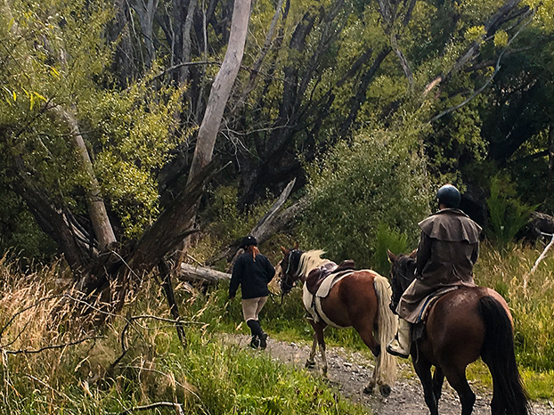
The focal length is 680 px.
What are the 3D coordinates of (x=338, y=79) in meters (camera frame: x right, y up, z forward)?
(1.88, 3.68, 19.83)

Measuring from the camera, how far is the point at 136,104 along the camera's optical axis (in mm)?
14812

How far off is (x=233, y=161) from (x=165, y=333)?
13.5 metres

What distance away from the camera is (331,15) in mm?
19162

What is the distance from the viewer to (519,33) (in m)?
18.3

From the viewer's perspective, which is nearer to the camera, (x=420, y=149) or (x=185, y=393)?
(x=185, y=393)

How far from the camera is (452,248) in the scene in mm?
6705

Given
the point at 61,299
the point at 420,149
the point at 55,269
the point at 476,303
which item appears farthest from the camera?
the point at 420,149

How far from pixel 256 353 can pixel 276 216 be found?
28.4 ft

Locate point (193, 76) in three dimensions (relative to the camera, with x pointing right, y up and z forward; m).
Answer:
(-2.07, 3.47, 19.09)

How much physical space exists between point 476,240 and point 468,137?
13273 millimetres

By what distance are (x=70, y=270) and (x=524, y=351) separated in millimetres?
8218

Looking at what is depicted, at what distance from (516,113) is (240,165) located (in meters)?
9.46

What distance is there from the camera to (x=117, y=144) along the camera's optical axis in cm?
1379

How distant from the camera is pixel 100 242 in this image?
45.0 feet

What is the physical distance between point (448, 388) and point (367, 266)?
4.96m

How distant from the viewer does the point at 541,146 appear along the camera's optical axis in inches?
885

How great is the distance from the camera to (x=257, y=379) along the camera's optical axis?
7.39 m

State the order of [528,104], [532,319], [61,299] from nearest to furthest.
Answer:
[61,299] → [532,319] → [528,104]

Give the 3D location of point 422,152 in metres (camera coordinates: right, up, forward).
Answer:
(3.72, 1.39, 16.89)

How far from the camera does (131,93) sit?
13799 mm

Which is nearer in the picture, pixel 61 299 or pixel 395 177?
pixel 61 299

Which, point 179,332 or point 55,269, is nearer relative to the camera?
point 179,332
